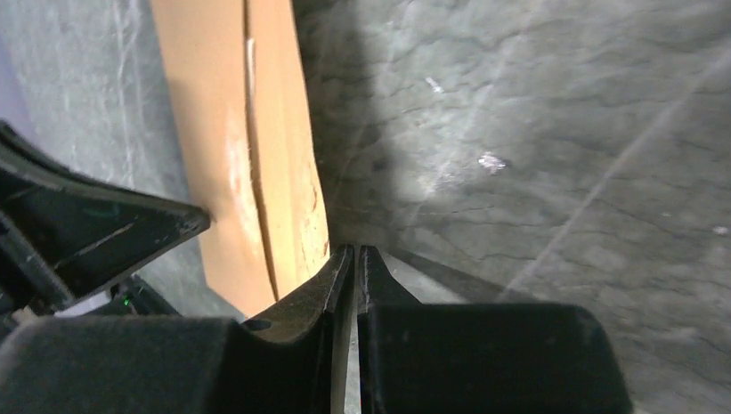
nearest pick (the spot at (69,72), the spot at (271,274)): spot at (271,274)
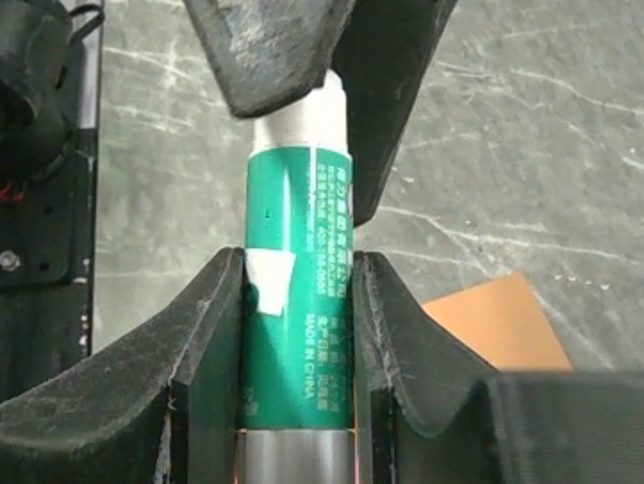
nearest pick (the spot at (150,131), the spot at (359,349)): spot at (359,349)
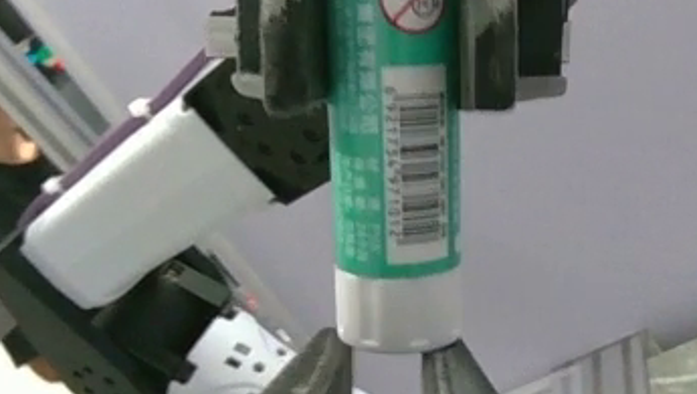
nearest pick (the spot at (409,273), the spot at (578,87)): spot at (409,273)
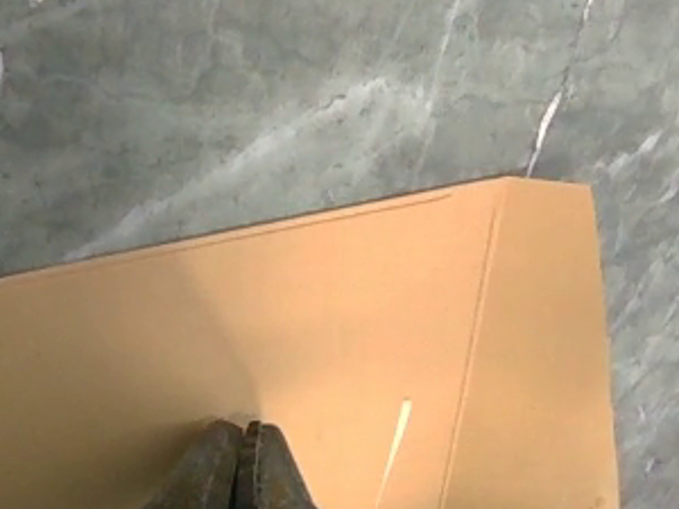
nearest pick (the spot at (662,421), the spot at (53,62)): spot at (53,62)
